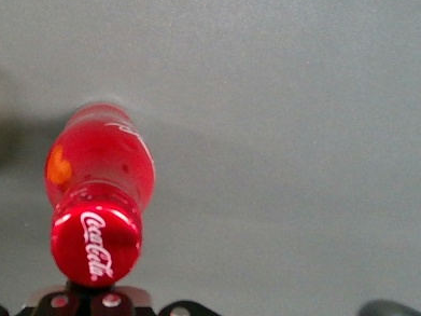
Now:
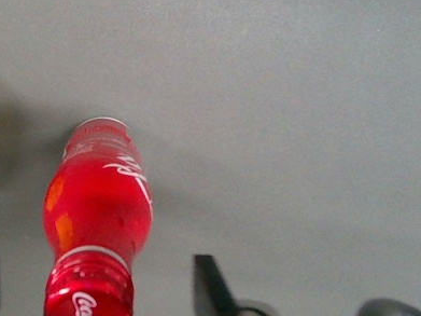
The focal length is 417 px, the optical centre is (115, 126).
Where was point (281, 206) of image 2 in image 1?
[281, 189]
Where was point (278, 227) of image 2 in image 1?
[278, 210]
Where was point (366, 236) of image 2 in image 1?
[368, 219]
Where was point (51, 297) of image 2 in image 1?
moved
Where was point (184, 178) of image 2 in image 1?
[183, 162]
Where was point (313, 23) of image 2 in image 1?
[309, 4]
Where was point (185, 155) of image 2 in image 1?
[184, 139]
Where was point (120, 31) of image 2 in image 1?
[116, 16]
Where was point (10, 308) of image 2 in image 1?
[11, 297]
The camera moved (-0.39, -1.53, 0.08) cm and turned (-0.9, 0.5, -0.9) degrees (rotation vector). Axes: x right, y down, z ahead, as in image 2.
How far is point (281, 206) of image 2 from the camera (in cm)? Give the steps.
In image 1: (281, 189)
Lens distortion: small
Without the rotation = (281, 189) rotated by (0.9, -0.5, 0.9) degrees = (275, 185)
Parallax in y = 185 − 206 = -21 px
Pixels from centre = 185 − 126 = 59 px
Depth = (focal length × move down − pixels from centre × move ahead) / parallax = (417 × (-1.53) − 59 × 0.08) / (-21) = (-638.01 − 4.72) / (-21) = -642.73 / (-21) = 30.6 cm
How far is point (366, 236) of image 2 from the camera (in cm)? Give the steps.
In image 1: (368, 219)
Lens distortion: small
Without the rotation = (368, 219) rotated by (0.9, -0.5, 0.9) degrees = (361, 216)
Parallax in y = 216 − 236 = -20 px
Pixels from centre = 216 − 126 = 90 px
Depth = (focal length × move down − pixels from centre × move ahead) / parallax = (417 × (-1.53) − 90 × 0.08) / (-20) = (-638.01 − 7.2) / (-20) = -645.21 / (-20) = 32.3 cm
